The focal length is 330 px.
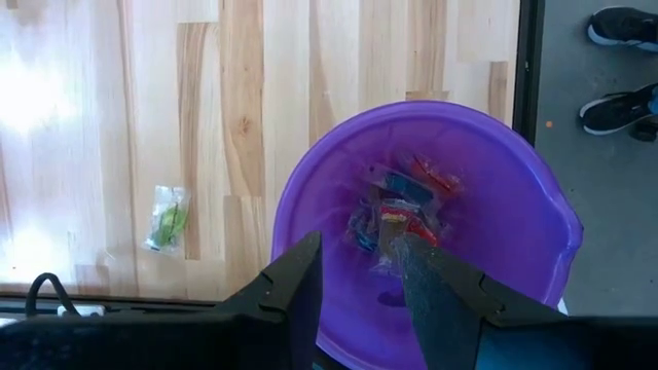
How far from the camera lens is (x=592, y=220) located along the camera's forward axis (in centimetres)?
107.6

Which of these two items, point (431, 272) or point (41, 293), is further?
point (41, 293)

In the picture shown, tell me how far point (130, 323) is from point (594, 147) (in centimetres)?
133.2

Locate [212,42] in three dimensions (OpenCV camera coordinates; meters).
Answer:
(-0.114, -0.139, 0.316)

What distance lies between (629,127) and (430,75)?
110.2 cm

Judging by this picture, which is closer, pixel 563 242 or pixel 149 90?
pixel 563 242

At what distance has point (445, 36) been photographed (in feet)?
0.97

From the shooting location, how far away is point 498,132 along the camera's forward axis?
0.577 feet

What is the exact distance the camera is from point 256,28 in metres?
0.31

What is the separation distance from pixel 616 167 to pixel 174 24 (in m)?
1.29

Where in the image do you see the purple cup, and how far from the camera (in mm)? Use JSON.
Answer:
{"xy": [309, 165], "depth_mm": 187}

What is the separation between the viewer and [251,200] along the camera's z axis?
33.1cm

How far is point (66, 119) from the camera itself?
33.8 centimetres

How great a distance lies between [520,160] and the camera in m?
0.18

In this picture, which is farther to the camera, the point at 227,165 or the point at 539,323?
the point at 227,165

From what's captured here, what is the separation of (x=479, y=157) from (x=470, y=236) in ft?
0.27

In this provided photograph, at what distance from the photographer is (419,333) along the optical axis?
0.09 m

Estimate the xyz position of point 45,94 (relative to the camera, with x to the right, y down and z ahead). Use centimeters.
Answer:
(-29.3, -9.6, 33.7)
